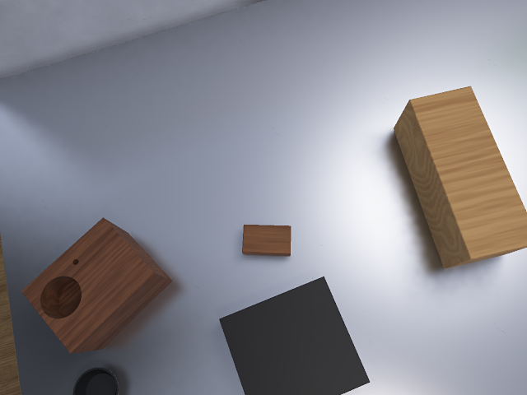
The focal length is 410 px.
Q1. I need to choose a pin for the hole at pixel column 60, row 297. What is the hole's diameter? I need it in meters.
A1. 0.045

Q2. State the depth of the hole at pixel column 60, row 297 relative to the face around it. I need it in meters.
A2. 0.039

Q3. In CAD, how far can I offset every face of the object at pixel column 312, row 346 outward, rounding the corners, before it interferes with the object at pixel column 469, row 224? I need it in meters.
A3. 0.146

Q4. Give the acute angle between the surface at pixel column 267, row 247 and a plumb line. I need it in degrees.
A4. 90

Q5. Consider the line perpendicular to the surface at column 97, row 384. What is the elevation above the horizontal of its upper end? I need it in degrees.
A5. 90

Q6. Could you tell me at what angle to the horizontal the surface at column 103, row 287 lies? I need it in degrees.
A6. 0

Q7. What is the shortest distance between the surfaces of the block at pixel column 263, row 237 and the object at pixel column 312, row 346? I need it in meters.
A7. 0.041

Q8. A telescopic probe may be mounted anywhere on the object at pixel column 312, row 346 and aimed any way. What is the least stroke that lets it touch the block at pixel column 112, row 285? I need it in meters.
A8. 0.081

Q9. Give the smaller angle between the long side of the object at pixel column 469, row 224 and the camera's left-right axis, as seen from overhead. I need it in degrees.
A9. 77

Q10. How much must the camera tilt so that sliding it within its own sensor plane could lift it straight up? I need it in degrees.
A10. 72

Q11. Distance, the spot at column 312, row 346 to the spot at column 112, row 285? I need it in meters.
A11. 0.232

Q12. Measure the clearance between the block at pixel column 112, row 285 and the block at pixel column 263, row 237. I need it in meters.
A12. 0.096

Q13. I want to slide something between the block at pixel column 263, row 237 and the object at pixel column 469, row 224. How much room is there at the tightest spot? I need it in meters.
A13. 0.174

